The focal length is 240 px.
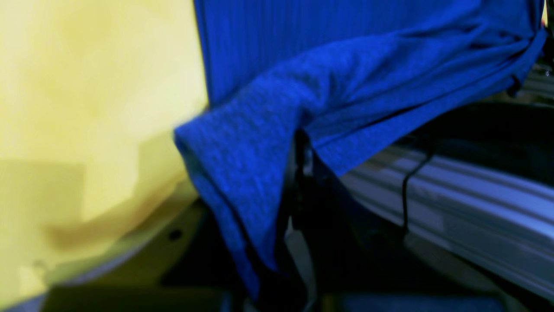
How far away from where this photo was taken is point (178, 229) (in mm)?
69

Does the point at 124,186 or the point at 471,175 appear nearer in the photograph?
the point at 124,186

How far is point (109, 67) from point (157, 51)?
1.8cm

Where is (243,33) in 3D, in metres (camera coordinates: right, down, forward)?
(-0.016, -0.054, 0.101)

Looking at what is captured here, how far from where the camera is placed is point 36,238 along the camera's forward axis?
0.092 meters

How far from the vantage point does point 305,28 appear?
0.380 ft

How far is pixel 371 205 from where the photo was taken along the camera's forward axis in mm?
265

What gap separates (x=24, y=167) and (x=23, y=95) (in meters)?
0.026

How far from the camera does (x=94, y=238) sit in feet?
0.336

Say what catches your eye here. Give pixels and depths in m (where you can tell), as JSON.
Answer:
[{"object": "blue fabric", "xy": [346, 87]}, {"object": "metal rail", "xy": [454, 203], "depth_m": 0.198}]

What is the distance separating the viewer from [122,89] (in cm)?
9.2

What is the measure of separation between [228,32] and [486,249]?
24.4 cm

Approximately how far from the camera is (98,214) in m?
0.100

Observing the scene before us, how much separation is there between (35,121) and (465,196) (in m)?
0.272

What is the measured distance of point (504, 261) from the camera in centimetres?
18.1

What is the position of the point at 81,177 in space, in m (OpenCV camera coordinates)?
(-0.080, 0.008, 0.093)
